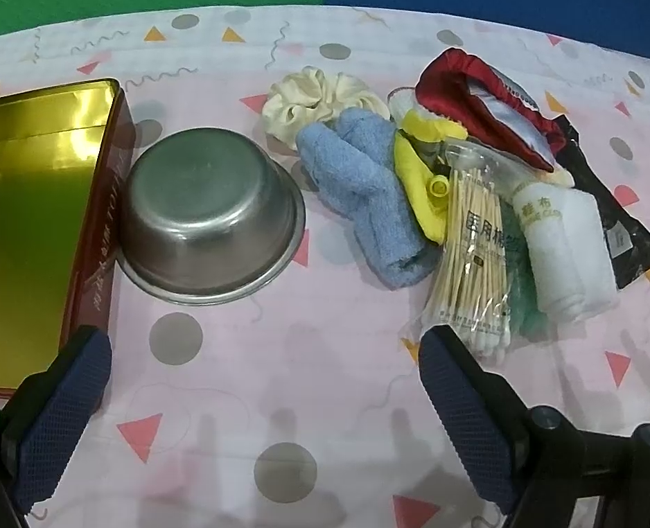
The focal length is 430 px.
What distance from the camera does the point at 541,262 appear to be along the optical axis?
0.21 m

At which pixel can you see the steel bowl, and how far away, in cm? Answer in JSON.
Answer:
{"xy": [213, 214], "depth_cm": 22.5}

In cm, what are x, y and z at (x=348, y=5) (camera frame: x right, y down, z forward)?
(3.7, -30.2, 43.9)

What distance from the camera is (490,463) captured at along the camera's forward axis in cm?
7.7

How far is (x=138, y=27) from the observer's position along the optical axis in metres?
0.39

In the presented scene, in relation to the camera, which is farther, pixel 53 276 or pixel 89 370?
pixel 53 276

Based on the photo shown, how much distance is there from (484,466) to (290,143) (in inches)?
10.01

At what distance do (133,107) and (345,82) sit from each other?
181mm

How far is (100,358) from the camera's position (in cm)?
9.9

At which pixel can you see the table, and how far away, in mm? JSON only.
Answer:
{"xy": [199, 436], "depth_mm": 201}

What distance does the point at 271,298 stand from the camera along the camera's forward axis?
0.809ft

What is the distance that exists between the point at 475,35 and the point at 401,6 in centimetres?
9.6

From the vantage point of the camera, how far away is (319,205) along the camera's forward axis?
0.929ft

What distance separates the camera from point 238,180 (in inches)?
9.31

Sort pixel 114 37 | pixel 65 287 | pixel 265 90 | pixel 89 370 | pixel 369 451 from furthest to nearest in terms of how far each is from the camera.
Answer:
pixel 114 37, pixel 265 90, pixel 65 287, pixel 369 451, pixel 89 370

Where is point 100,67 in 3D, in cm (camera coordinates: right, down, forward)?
(-21.9, -19.2, 34.6)

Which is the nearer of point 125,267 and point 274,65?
point 125,267

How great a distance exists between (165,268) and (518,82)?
381mm

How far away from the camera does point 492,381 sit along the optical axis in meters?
0.09
